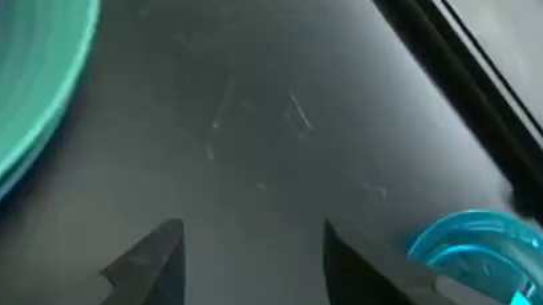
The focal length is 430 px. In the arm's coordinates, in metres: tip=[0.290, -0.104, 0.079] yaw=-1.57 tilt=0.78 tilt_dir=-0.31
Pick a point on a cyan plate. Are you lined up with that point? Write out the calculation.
Cyan plate: pixel (506, 269)
Where the gripper would land if lowered vertically: (174, 285)
Gap right in the picture ≈ 0.201 m
Gap up in the picture ≈ 0.018 m
Picture right, in the arm's axes = (cos(yaw), sin(yaw)) = (cos(-1.57), sin(-1.57)) = (0.001, -1.000)
Picture up, in the arm's axes = (-sin(yaw), cos(yaw)) = (1.000, 0.001)
Move = gap right × picture right + gap up × picture up = 0.201 × (0.001, -1.000) + 0.018 × (1.000, 0.001) = (0.018, -0.201) m
Goal = tip + move = (0.290, -0.104) + (0.018, -0.201) = (0.308, -0.305) m
Distance to move = √(0.018² + (-0.201)²) = 0.202 m
Lined up (within 0.02 m)? 0.202 ≥ 0.02, so no
